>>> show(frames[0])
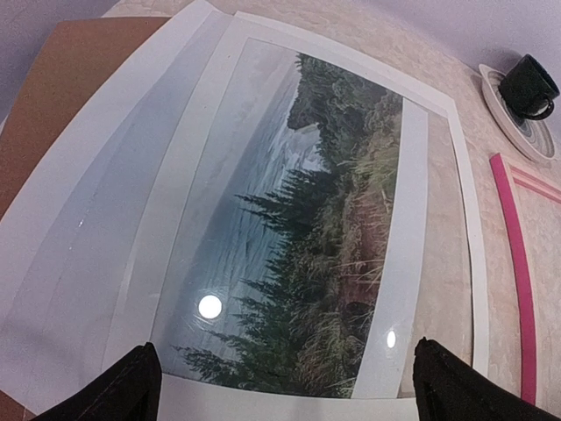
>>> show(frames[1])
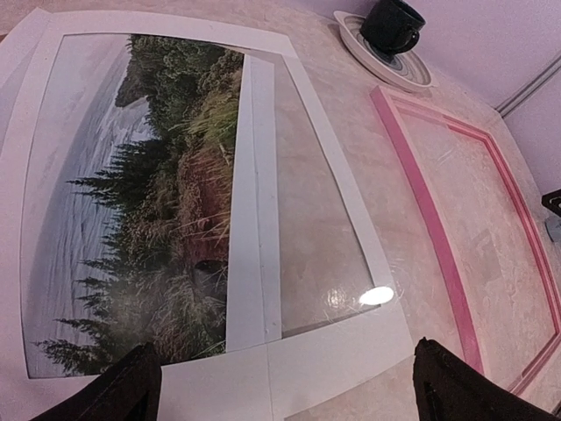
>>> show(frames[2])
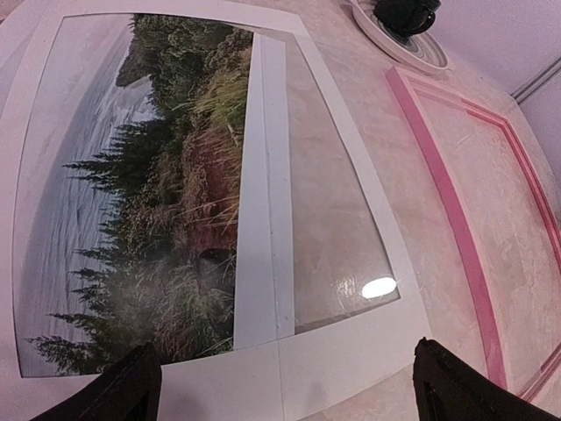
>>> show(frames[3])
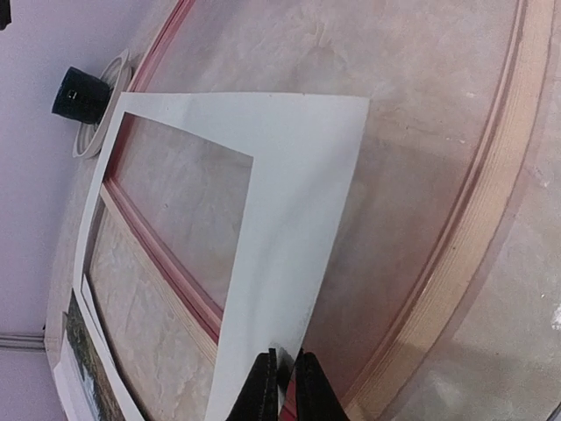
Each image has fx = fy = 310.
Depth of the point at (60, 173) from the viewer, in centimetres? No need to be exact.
Roughly 53 cm.
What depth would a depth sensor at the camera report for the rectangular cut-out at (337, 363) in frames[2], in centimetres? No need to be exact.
It's about 18 cm away.
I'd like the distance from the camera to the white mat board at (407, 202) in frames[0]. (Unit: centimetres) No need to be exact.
Estimated at 25 cm.
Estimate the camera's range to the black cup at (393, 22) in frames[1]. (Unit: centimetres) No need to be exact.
Estimated at 41 cm.
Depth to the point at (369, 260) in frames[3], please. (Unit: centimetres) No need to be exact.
About 14 cm.
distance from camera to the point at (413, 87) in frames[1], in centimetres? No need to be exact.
Depth: 42 cm.
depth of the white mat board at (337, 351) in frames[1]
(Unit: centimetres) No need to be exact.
Maybe 20 cm.
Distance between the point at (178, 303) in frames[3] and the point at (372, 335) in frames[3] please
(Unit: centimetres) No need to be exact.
Somewhere around 13 cm.
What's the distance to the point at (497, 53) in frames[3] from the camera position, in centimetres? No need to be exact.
It's about 12 cm away.
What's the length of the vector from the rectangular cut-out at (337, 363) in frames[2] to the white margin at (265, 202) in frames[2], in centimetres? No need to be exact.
~12 cm
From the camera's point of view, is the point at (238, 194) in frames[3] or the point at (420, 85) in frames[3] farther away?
The point at (238, 194) in frames[3], I'd say.
